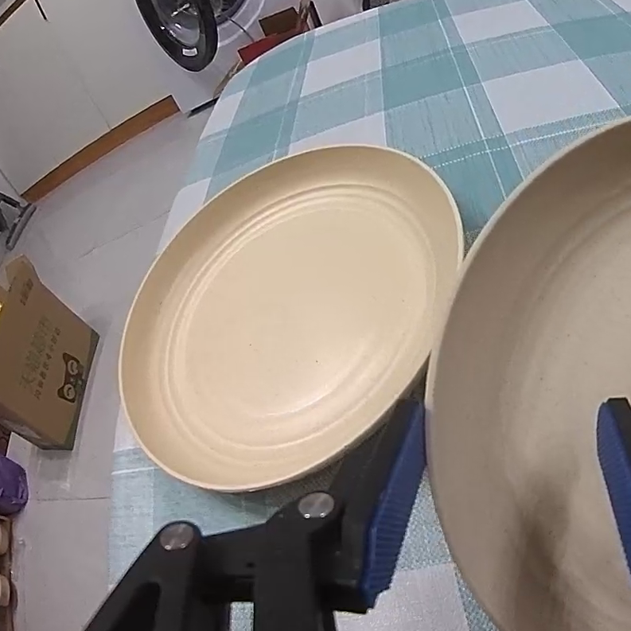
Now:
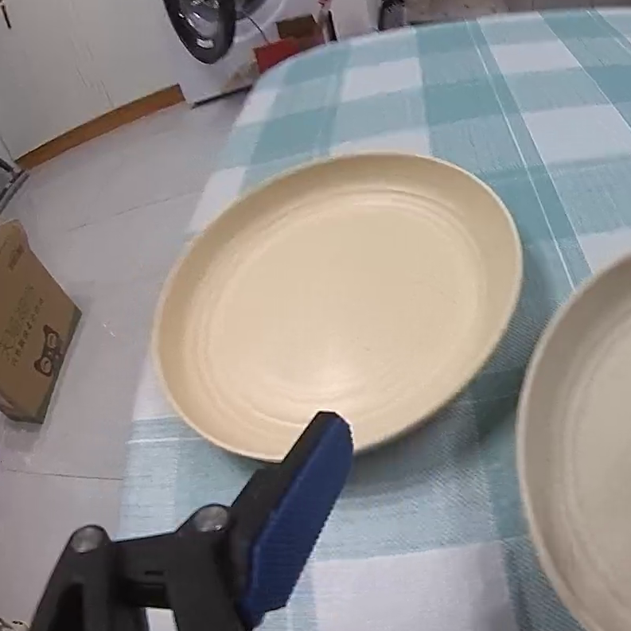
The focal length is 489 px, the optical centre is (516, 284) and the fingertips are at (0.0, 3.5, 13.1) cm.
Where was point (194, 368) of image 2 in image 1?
[160, 395]
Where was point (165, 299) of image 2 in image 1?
[128, 328]
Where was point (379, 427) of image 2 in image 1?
[330, 444]
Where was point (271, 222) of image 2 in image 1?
[228, 235]
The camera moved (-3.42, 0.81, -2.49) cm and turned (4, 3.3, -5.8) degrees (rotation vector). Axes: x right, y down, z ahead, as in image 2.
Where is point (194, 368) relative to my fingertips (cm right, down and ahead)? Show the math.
Match in image 1: (160, 395)
Lens distortion: too large to triangulate
Depth by eye ~ 20.7 cm
Right of the camera ~ -16.4 cm
Down from the camera ~ 4.2 cm
From the fingertips = (right, down, depth) - fingertips = (-16.4, 4.2, 20.7) - (0.0, 3.5, 13.1) = (-16.4, 0.7, 7.6) cm
Is that point where the fingertips would close? no
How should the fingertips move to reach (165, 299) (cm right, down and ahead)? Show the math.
Match in image 1: (128, 328)
Lens distortion: too large to triangulate
Depth by eye ~ 21.7 cm
Right of the camera ~ -19.2 cm
Down from the camera ~ 0.8 cm
From the fingertips = (right, down, depth) - fingertips = (-19.2, 0.8, 21.7) - (0.0, 3.5, 13.1) = (-19.2, -2.7, 8.6) cm
Is that point where the fingertips would close? no
